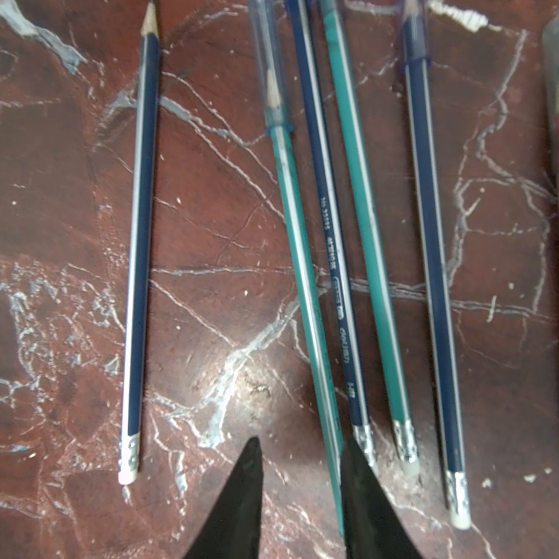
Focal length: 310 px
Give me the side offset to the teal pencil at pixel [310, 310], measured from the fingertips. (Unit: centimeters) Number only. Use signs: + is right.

0.3

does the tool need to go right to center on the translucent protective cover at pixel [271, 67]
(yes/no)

no

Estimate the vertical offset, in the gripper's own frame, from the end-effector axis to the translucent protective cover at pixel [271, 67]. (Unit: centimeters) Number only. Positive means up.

10.0

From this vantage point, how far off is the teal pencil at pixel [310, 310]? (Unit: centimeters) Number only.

11.9

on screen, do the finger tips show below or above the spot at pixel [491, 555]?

above

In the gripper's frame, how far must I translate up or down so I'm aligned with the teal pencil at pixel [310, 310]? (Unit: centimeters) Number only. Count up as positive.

2.4

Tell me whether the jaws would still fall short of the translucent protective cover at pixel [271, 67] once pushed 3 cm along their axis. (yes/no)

yes

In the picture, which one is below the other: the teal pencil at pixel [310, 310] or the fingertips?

the fingertips

